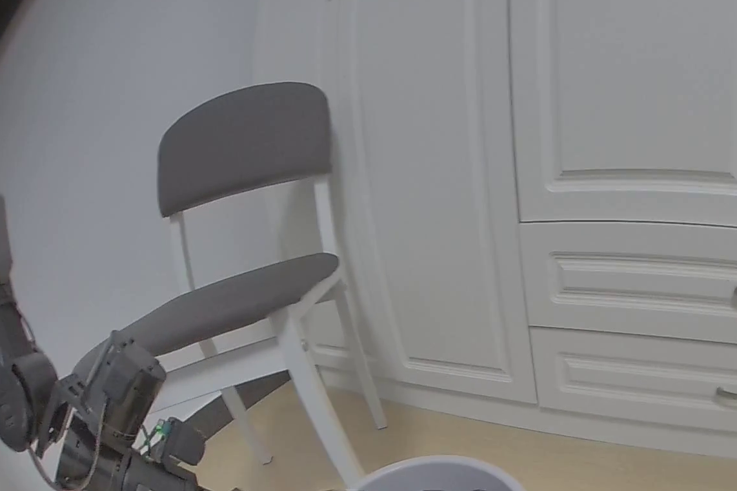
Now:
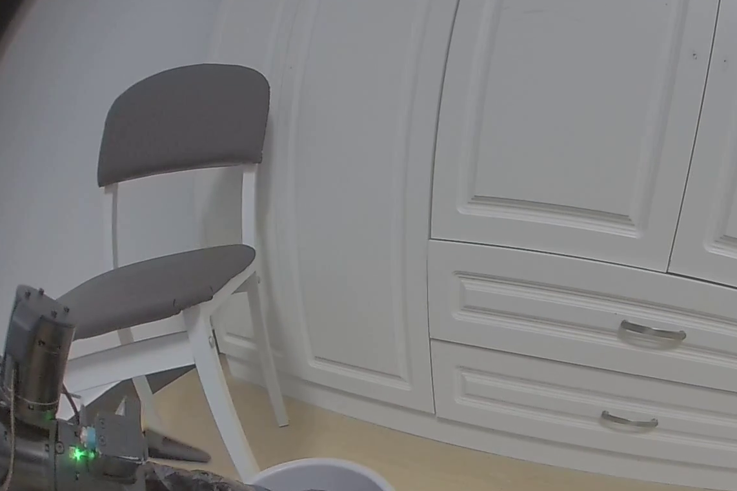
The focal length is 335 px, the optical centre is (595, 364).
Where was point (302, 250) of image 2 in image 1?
[387, 253]
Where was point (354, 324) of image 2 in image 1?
[448, 321]
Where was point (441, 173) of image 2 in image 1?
[524, 154]
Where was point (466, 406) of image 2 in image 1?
[570, 393]
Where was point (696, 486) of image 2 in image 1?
out of view
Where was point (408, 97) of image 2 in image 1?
[477, 83]
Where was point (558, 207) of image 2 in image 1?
[654, 172]
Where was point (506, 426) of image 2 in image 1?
[614, 412]
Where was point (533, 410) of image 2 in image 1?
[642, 392]
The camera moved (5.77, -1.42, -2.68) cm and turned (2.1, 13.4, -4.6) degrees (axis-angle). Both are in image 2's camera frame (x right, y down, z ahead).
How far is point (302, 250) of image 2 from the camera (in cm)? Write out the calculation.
Same point in image 1: (387, 253)
Lens distortion: too large to triangulate
Estimated depth ≈ 52.7 cm
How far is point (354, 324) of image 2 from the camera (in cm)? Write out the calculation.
Same point in image 1: (448, 321)
Lens distortion: too large to triangulate
Estimated depth ≈ 59.3 cm
